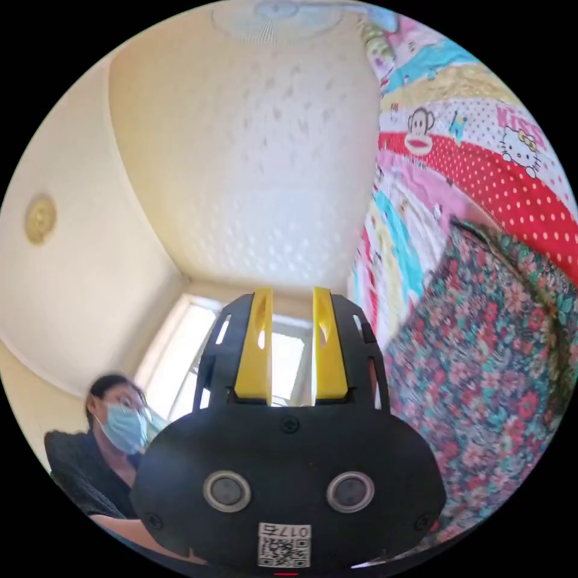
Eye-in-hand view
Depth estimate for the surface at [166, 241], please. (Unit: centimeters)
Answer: Approximately 174.5 cm.
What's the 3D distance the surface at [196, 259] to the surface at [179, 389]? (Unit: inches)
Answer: Approximately 62.6 in.
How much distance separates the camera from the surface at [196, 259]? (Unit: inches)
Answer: Approximately 74.3 in.
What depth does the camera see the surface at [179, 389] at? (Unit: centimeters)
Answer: Approximately 154.9 cm.
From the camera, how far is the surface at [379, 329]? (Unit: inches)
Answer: Approximately 22.0 in.
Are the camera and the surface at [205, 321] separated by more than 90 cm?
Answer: Yes.
